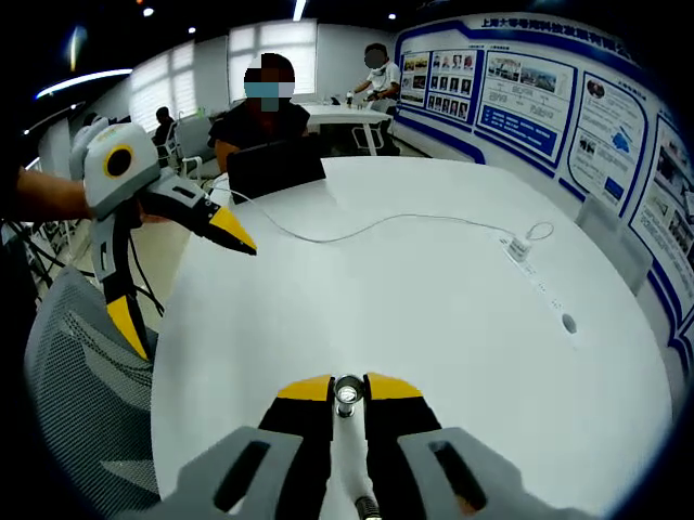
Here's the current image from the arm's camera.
Point <309, 347> is how far from the camera (inches)? Answer in a sentence.
Point <309, 347> lies at roughly 8.9 inches from the camera.
Who's farther from the camera here, point <221, 417> or point <184, 308>? Answer in a sentence.
Comparing how far point <221, 417> and point <184, 308> are from the camera, the farther is point <184, 308>.
Point <464, 112> — depth (inches)? Answer in a sentence.
Measured from the camera, point <464, 112> is 82.2 inches away.
Is point <339, 281> more distant from the camera than 7 inches?
yes
How distant is point <184, 308> from point <339, 281> (inches)? Answer in a sentence.
From point <339, 281> to point <184, 308> it is 8.6 inches.
From the camera, how far is point <363, 441> (inches)? Answer in a sentence.
As far as I can tell, point <363, 441> is 6.3 inches from the camera.
Distance of point <196, 122> from camera < 100 inches?
yes
Now find how far point <196, 122> is from point <221, 417>. (in inches) Answer in a sentence.
The direct distance between point <221, 417> and point <196, 122> works out to 92.0 inches.
